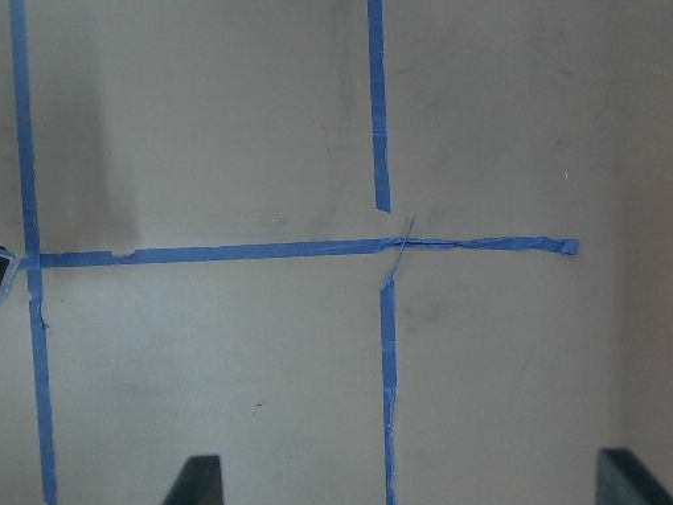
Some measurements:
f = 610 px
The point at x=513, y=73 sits 41 cm from the camera.
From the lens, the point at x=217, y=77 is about 42 cm away.
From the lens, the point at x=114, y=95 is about 42 cm away.
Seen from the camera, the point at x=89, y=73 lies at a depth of 42 cm.
